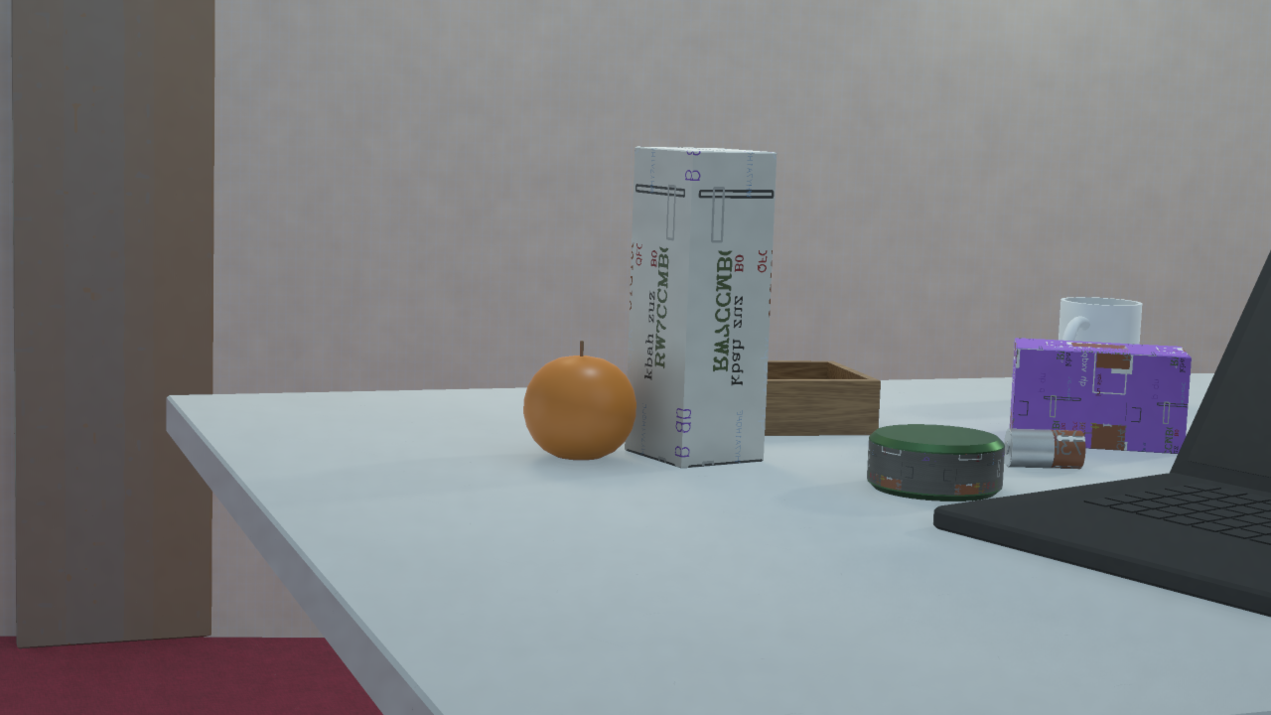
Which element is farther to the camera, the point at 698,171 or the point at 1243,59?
the point at 1243,59

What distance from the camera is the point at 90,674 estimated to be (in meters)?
3.56

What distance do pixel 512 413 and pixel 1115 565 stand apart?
22.58 inches

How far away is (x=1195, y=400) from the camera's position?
1.66 metres

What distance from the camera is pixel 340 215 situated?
3743mm

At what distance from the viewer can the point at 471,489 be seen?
3.896 feet

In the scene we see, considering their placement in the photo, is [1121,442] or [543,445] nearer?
[543,445]

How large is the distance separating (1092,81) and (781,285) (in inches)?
28.87

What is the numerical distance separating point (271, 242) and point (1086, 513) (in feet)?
9.20

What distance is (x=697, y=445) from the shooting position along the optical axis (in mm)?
1280

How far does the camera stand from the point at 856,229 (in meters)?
3.85

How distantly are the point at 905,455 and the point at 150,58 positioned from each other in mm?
2734

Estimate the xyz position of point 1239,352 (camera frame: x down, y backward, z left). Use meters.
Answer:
(-0.004, -1.269, -0.392)

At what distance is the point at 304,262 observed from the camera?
374.8 cm

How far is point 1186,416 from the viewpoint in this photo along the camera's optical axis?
139.1cm

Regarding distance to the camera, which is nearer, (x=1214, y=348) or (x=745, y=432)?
(x=745, y=432)

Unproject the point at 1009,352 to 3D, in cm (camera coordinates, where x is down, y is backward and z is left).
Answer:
(-1.1, -391.2, -74.8)
